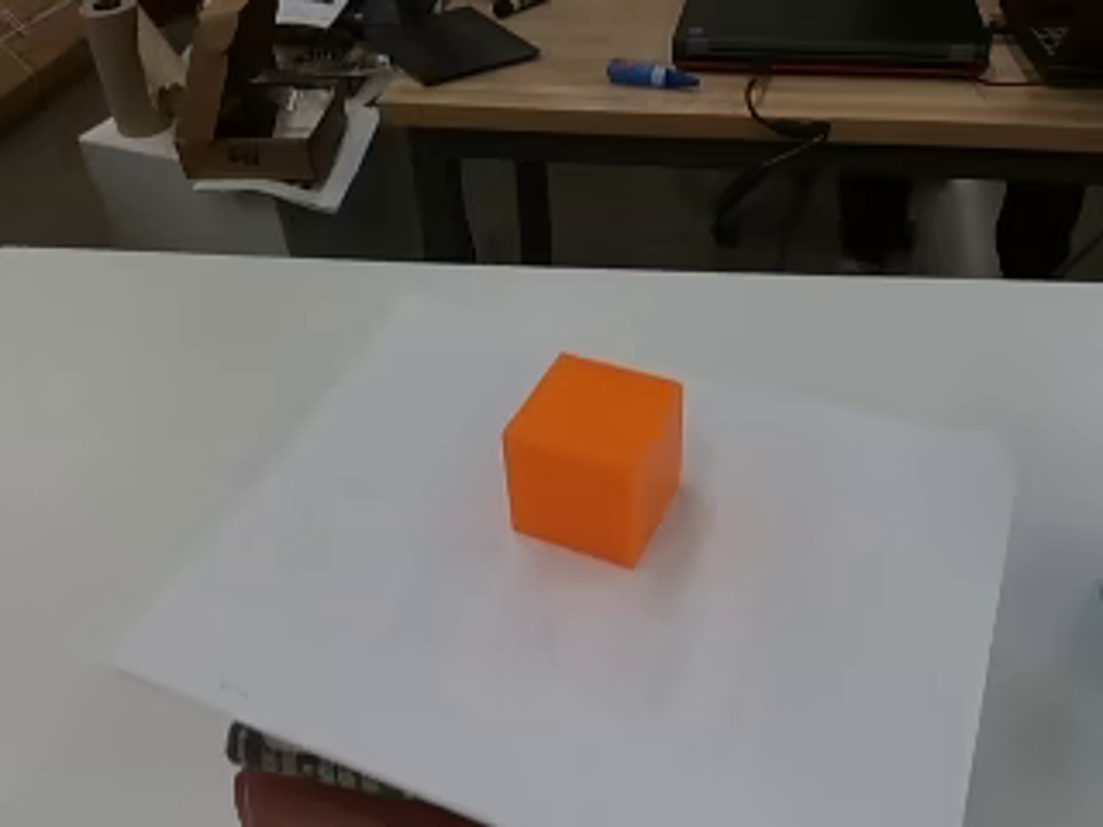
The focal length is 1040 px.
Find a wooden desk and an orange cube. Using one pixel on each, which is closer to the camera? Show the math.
Wooden desk: at (570, 94), depth ≈ 125.5 cm
Orange cube: at (591, 456), depth ≈ 35.1 cm
Depths: 35.1 < 125.5
Closer to the camera: orange cube
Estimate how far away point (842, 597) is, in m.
0.36
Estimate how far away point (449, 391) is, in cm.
44.9
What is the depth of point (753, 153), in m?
1.21
